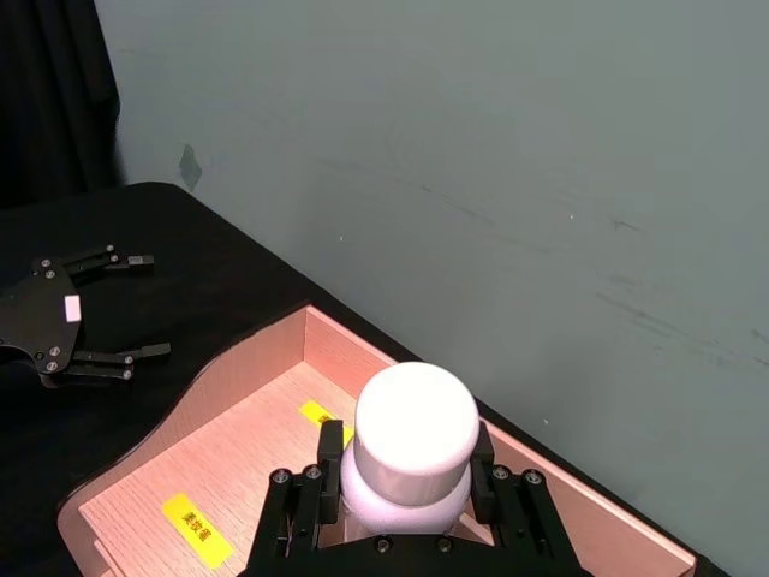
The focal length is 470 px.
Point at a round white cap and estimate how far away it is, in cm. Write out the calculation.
Position in the image: (417, 426)
Opposite edges: (411, 505), (421, 363)
Apparent size = √((421 − 411)² + (505 − 363)²) = 142 px
Physical size ≈ 3.9 cm
Depth = focal length × physical size / apparent size = 470 × 3.9 / 142 = 12.9 cm
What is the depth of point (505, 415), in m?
0.48
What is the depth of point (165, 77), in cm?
69.5
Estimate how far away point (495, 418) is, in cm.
47.4
